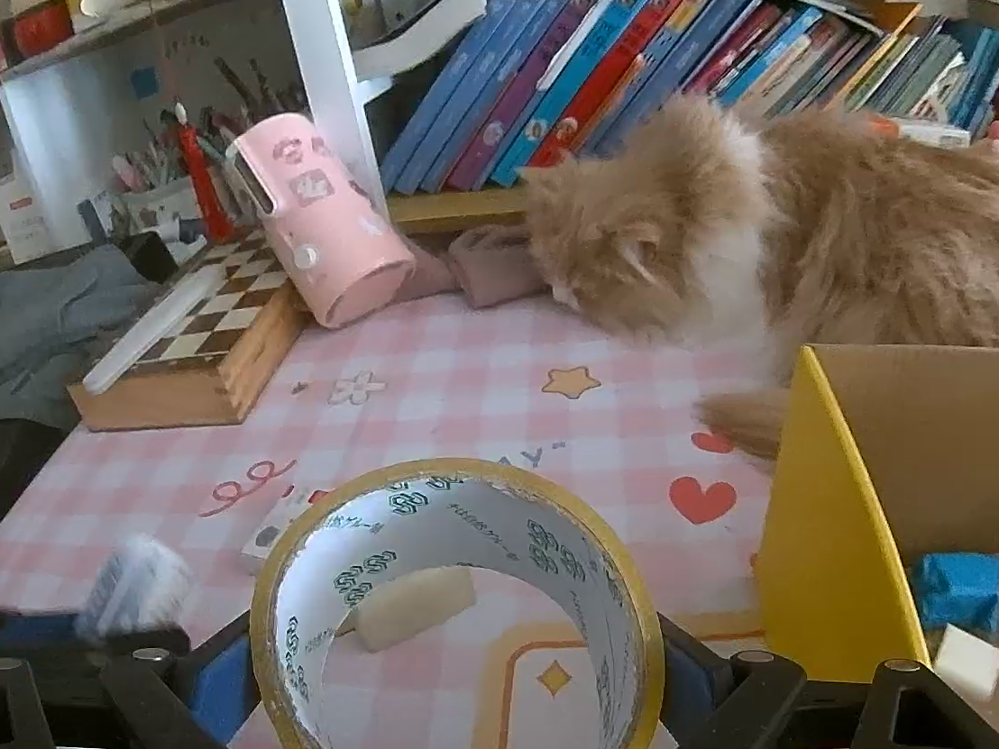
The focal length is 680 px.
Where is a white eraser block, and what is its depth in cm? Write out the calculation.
Pixel: (425, 598)
Edge pixels: (356, 630), (470, 577)
Size in the image = √((470 − 356)² + (630 − 577)²) = 126 px
True size ≈ 5.4 cm
Distance = focal length × true size ÷ size in the image = 680 × 5.4 ÷ 126 = 29.1 cm
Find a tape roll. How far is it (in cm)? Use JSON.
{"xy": [439, 513], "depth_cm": 13.7}
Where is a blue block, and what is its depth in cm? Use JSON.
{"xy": [956, 586], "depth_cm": 21.2}
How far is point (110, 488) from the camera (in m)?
0.405
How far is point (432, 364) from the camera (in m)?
0.450
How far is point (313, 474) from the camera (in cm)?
38.0
